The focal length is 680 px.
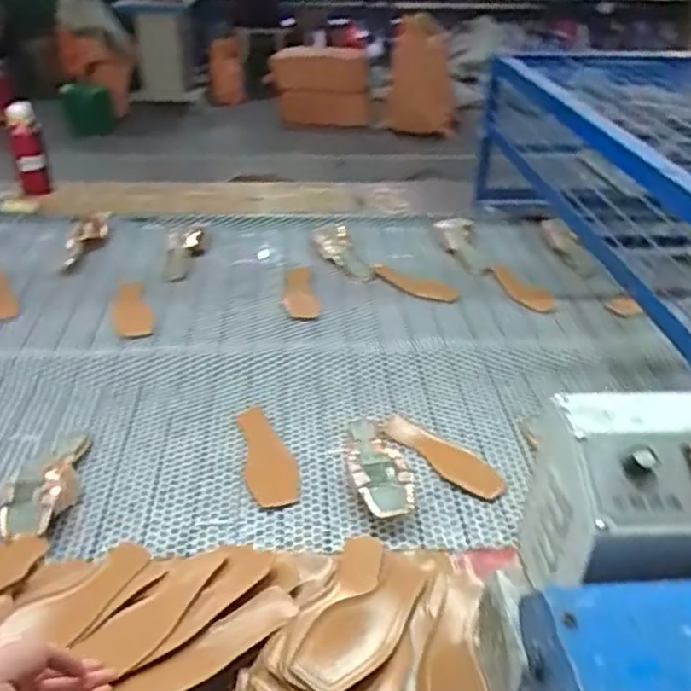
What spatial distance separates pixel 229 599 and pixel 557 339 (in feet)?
2.892

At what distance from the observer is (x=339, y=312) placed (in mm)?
1466

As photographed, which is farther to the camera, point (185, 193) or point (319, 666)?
point (185, 193)

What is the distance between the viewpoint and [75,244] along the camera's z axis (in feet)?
5.491

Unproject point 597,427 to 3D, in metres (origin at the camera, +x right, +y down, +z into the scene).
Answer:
(0.222, 0.073, 0.598)

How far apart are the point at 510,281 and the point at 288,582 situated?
1.009 meters

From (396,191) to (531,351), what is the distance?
32.06 inches

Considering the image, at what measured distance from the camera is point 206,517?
0.979m

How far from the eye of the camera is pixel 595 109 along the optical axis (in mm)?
1570

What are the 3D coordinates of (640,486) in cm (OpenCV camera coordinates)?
(24.4, 11.7, 56.0)

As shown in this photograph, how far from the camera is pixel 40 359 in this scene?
1.329 meters

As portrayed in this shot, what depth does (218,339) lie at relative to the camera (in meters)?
1.392

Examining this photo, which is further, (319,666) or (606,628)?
(319,666)

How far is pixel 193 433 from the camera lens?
3.741 ft

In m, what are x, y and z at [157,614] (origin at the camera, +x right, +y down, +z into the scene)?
(-0.214, 0.306, 0.758)

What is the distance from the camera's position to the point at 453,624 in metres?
0.786

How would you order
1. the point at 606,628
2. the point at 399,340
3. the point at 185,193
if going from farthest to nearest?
the point at 185,193 > the point at 399,340 > the point at 606,628

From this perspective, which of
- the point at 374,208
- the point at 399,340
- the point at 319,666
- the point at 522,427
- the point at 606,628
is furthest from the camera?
the point at 374,208

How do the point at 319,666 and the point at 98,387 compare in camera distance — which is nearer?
the point at 319,666

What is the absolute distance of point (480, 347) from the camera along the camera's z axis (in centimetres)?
132.5

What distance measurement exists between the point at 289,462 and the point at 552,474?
0.521m

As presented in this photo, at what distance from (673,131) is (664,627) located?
1.335 metres

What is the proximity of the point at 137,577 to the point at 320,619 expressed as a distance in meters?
0.232
